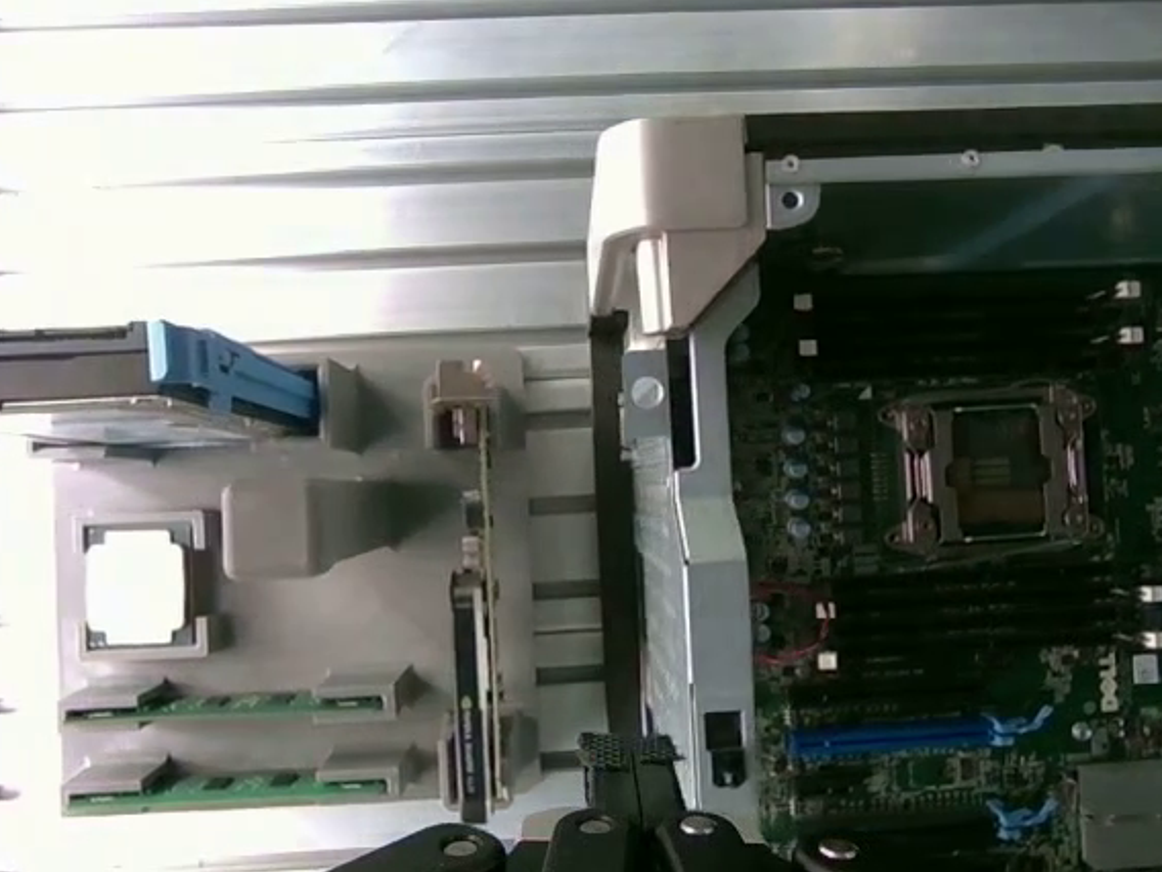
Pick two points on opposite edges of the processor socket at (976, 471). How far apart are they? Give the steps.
True size ≈ 8.5 cm
Endpoints: (904, 475), (1085, 466)
Size in pixels = √((1085 - 904)² + (475 - 466)²) = 181 px
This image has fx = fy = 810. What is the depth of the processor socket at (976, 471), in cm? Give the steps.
Distance from the camera = focal length · true size / size in pixels = 810 · 8.5 / 181 = 38.0 cm
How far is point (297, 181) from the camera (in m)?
0.381
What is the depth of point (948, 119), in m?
0.218
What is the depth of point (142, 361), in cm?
22.2
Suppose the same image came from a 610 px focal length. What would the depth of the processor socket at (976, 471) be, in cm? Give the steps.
Distance from the camera = focal length · true size / size in pixels = 610 · 8.5 / 181 = 28.6 cm
